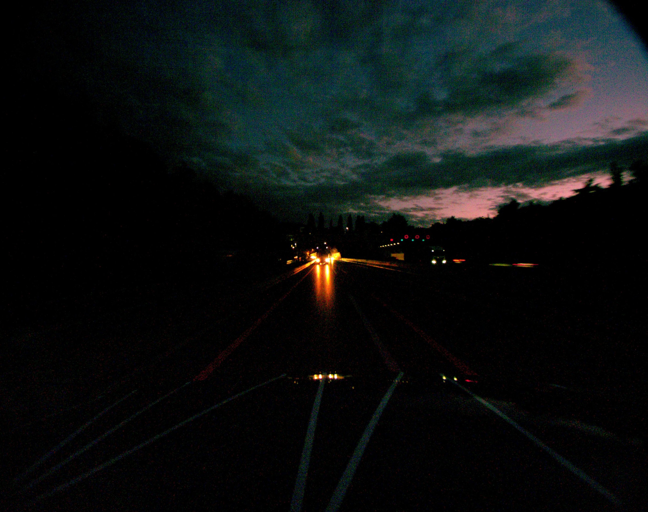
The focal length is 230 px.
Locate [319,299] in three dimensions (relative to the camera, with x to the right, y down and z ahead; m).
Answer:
(-0.24, 1.58, 8.74)

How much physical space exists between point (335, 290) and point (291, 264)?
33.5m

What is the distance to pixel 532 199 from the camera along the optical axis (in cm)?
5143

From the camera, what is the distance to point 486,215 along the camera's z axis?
67008 mm

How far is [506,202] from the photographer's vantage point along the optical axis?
188ft

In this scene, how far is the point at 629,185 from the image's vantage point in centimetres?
3279

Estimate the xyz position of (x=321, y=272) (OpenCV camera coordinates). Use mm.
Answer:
(-432, 1391, 23069)

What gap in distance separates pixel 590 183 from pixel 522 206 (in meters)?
13.4

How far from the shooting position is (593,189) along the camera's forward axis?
1579 inches

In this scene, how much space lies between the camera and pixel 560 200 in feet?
159

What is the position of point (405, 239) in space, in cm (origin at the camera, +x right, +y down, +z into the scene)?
(2689, -631, 7615)

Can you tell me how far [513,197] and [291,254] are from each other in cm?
5670

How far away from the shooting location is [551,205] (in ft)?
166

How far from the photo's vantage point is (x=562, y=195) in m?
48.5

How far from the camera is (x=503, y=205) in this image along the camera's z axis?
58371 mm
